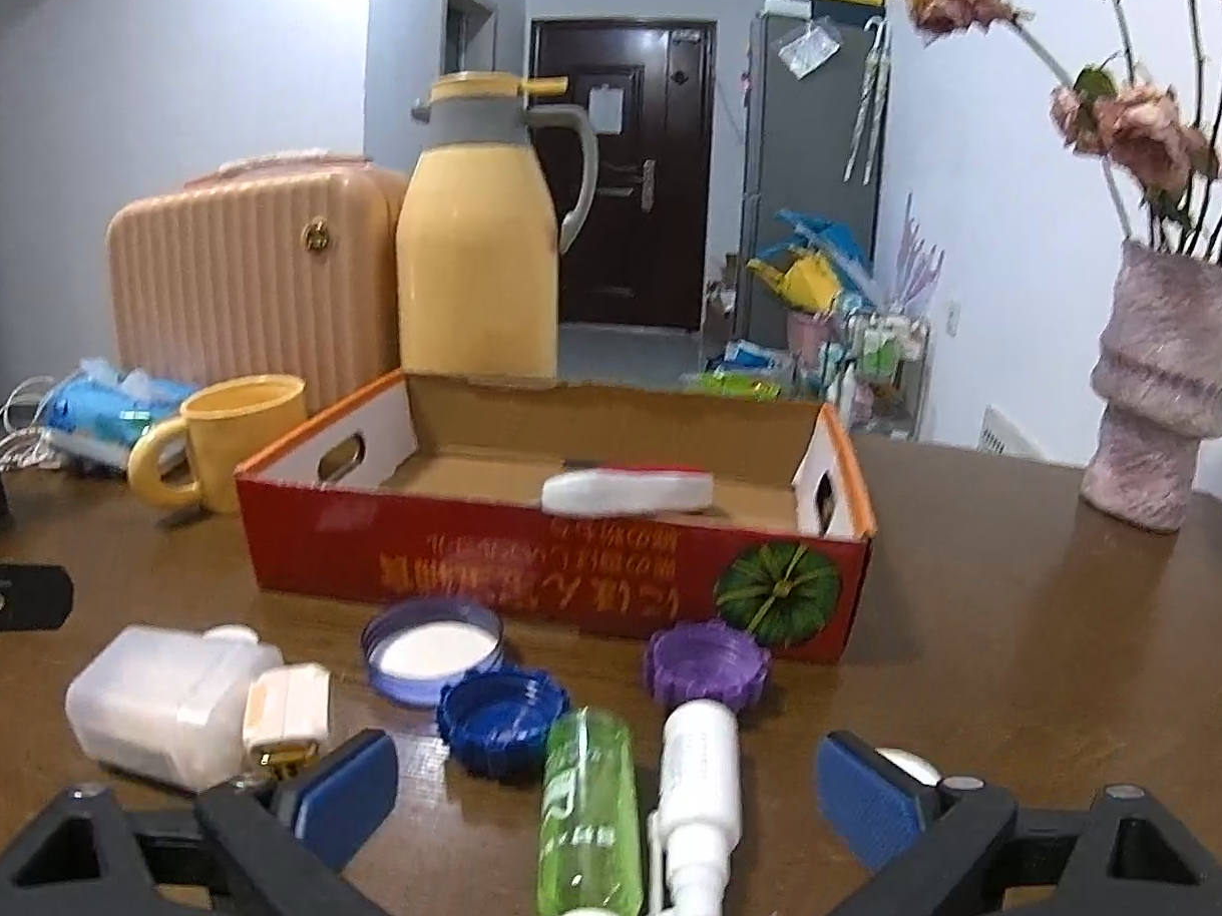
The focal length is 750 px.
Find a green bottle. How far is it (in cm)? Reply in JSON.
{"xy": [589, 820], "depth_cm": 22.6}
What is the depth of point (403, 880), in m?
0.24
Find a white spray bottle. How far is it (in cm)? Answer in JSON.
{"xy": [695, 809], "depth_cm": 23.8}
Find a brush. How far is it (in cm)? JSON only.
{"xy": [630, 488], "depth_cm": 31.1}
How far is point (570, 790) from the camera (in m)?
0.24
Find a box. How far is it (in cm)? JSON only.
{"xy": [548, 578], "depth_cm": 35.6}
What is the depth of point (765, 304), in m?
2.93
